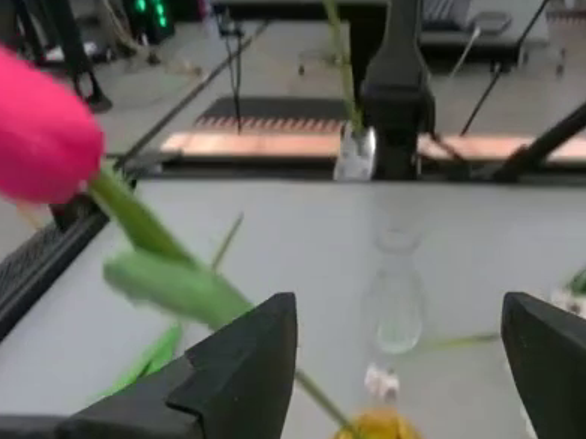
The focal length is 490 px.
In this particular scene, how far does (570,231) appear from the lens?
1.719 ft

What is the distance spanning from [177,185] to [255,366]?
651mm

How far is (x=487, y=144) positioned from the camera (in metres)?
0.721

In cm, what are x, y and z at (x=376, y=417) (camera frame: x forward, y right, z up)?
(26.1, 4.7, -11.0)

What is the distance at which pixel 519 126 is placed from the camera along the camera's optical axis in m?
2.735

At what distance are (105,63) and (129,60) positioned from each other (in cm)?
18.9

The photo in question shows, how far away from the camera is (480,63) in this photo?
1.088m

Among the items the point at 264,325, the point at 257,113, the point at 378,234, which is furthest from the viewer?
the point at 257,113

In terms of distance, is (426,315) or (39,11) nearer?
(426,315)

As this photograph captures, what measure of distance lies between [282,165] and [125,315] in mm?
323

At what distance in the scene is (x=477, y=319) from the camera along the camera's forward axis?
0.431 meters

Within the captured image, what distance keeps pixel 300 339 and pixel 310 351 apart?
0.018 metres

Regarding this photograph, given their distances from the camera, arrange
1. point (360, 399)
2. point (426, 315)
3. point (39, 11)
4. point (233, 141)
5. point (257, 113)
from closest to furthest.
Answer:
point (360, 399), point (426, 315), point (233, 141), point (257, 113), point (39, 11)

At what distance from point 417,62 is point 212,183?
322 millimetres

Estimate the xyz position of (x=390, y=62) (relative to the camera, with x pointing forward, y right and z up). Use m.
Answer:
(0.576, 0.117, 0.188)

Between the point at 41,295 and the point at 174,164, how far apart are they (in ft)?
0.934

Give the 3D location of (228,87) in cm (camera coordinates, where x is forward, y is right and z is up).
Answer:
(358.1, -44.6, 93.8)

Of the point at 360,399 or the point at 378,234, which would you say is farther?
the point at 378,234

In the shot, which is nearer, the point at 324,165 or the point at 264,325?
the point at 264,325

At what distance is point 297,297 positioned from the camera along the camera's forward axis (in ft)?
1.593

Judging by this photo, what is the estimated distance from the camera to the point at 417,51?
56.9cm

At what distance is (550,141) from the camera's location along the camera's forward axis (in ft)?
1.890

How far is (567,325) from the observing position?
80mm
